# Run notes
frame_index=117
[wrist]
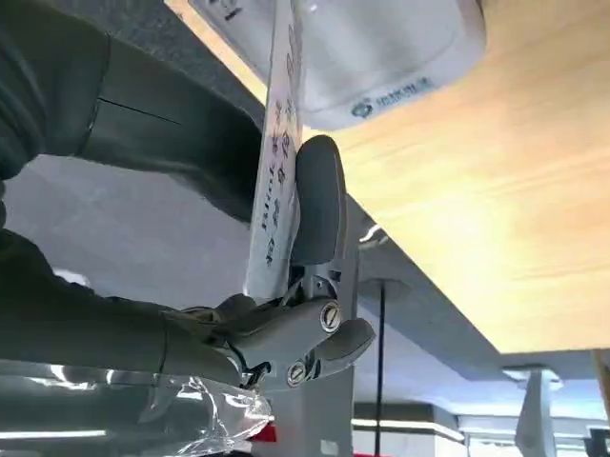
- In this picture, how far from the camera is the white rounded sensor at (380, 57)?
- 0.159 m.
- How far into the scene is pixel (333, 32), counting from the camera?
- 0.151 m.
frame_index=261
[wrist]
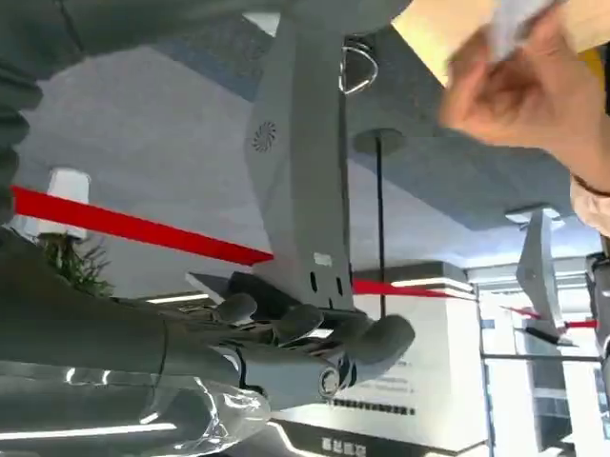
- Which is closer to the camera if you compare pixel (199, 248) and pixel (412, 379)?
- Pixel (199, 248).
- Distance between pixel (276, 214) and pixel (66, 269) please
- 2.059 m.
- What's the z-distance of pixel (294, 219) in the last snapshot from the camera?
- 1.001 m.
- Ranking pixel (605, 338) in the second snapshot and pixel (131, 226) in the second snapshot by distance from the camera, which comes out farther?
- Pixel (605, 338) in the second snapshot.
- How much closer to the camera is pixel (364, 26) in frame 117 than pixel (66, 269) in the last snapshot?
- 2.352 m.
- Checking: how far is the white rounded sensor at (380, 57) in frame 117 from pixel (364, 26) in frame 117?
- 0.015 m.
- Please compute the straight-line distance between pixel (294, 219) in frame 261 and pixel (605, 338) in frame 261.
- 1.161 m.
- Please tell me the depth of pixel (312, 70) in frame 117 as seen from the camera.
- 0.166 m.
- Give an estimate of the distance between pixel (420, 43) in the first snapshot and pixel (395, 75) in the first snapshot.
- 0.017 m.
